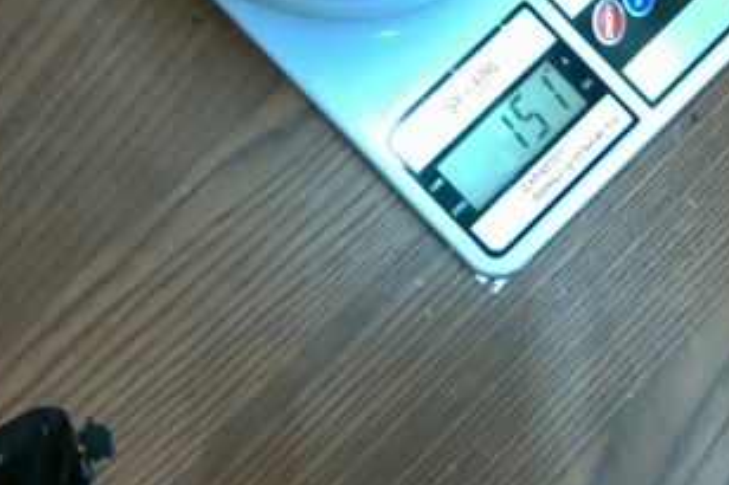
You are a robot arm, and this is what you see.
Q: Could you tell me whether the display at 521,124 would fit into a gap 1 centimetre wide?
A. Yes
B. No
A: B
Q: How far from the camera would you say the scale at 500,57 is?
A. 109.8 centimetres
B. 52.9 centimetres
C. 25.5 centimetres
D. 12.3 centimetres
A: C
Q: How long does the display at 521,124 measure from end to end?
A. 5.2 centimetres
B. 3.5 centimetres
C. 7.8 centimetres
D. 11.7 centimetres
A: A
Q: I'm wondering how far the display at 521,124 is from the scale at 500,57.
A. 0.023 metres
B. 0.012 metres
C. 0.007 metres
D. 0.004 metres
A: A
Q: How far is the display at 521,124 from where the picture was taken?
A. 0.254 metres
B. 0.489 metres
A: A
